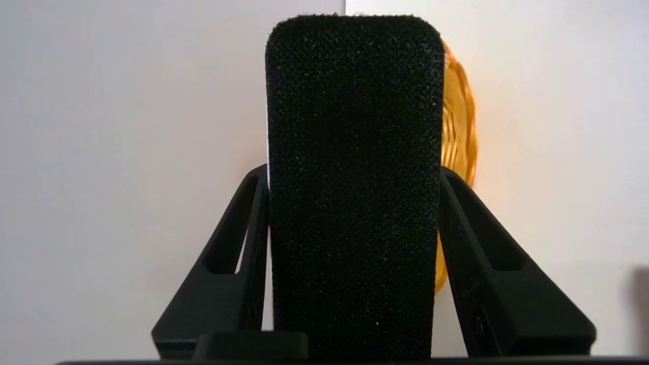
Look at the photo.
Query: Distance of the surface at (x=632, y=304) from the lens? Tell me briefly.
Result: In this image, the depth of the surface at (x=632, y=304) is roughly 164 mm.
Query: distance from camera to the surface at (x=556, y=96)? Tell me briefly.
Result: From where the picture was taken, the surface at (x=556, y=96) is about 192 mm away.
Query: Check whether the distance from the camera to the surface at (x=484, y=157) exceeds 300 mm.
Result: No
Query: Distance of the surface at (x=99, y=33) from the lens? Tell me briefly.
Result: The surface at (x=99, y=33) sits 331 mm from the camera.
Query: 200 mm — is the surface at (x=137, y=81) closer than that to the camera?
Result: No
